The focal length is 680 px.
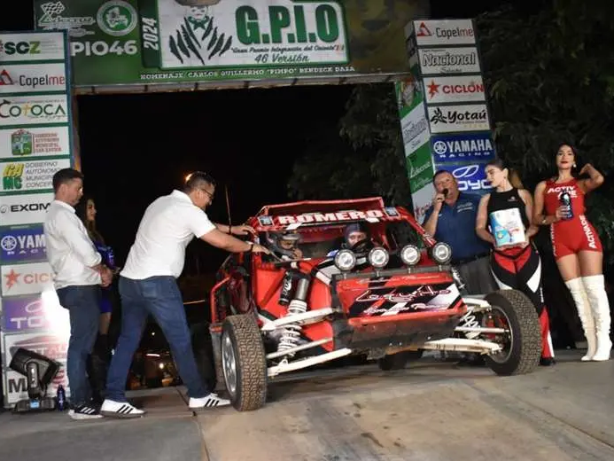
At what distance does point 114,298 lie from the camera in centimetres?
735

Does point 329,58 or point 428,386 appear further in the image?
point 329,58

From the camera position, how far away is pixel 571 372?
5909 millimetres

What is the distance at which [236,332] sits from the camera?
5.34 metres

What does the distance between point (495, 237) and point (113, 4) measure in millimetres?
5475

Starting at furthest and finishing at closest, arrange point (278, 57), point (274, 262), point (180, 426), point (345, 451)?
point (278, 57) > point (274, 262) > point (180, 426) > point (345, 451)

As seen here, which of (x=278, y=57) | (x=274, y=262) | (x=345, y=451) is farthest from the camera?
(x=278, y=57)

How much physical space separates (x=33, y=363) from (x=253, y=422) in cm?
322

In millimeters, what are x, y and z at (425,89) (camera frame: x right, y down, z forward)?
(1553, -1837, 8929)

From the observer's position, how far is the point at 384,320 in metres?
5.19

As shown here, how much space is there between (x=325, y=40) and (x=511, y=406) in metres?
5.72

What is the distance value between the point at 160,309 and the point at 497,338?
2971 mm

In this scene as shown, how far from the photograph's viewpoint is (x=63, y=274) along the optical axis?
5.97 meters

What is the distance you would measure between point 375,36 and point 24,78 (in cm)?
446

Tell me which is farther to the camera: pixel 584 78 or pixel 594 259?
pixel 584 78

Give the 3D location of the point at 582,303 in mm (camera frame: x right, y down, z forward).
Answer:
(2681, 711, 6639)

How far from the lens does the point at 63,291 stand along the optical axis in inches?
236

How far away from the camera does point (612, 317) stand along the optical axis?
1243cm

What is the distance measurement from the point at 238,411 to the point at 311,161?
1181 cm

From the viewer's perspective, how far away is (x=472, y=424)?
4480 mm

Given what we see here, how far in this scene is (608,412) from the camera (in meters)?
4.52

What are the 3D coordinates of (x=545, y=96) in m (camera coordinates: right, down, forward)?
(3.42, -1.93, 9.80)

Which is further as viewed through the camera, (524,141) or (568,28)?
(524,141)
